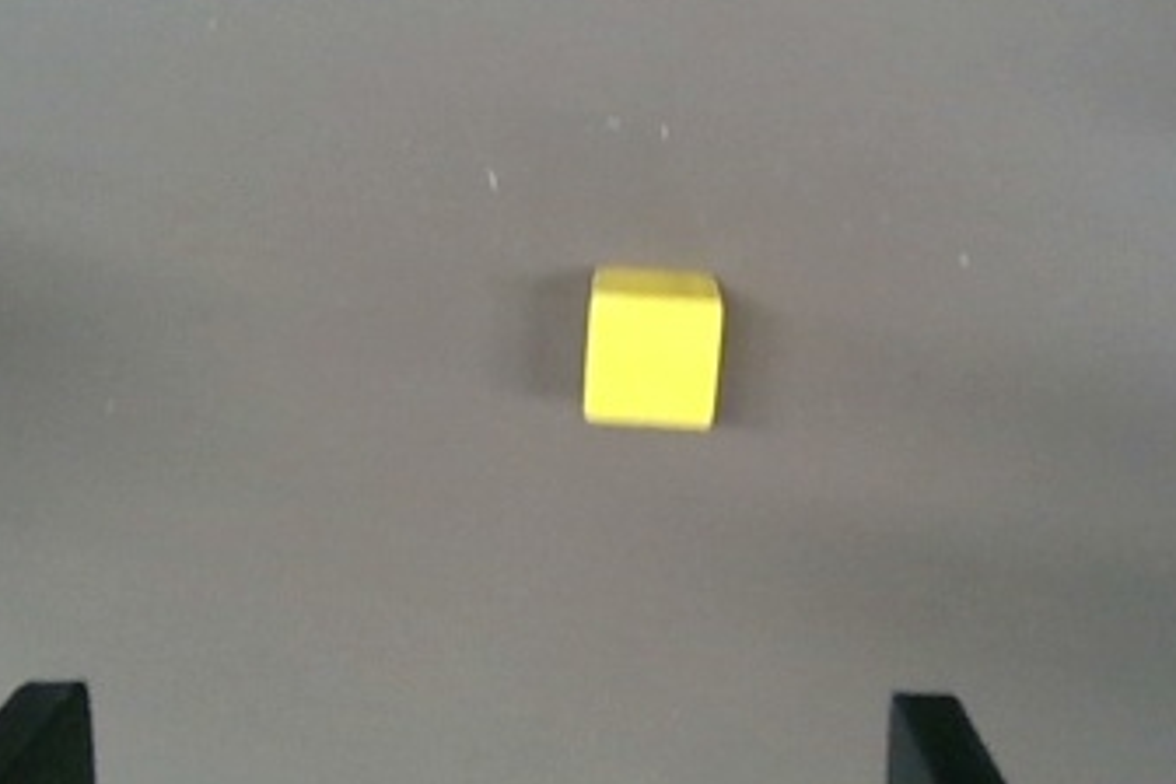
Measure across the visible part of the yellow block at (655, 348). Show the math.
True size ≈ 4.9 cm
Opposite edges: (590, 343), (719, 353)
Size in the image = √((719 - 590)² + (353 - 343)²) = 129 px
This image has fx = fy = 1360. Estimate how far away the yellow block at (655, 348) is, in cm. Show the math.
Distance = focal length × true size / size in the image = 1360 × 4.9 / 129 = 51.7 cm
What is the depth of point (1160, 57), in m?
0.524
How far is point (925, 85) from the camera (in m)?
0.533
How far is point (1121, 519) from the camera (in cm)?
56.1
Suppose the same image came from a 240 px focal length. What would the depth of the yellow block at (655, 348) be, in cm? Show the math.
Distance = focal length × true size / size in the image = 240 × 4.9 / 129 = 9.1 cm
